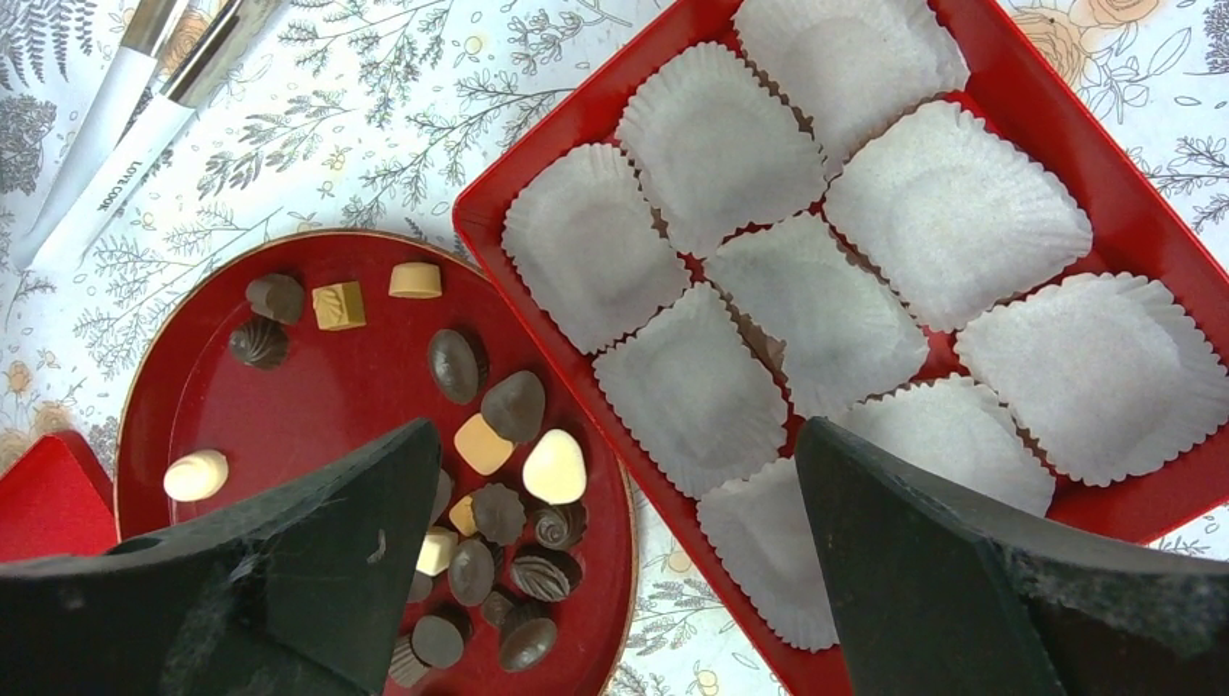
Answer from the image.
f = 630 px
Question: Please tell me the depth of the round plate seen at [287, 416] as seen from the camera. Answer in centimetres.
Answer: 35 centimetres

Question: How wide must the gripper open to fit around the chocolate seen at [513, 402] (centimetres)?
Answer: 3 centimetres

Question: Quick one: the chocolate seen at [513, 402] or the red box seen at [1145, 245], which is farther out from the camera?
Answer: The chocolate

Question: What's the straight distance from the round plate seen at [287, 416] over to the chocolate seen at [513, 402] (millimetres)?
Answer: 147 millimetres

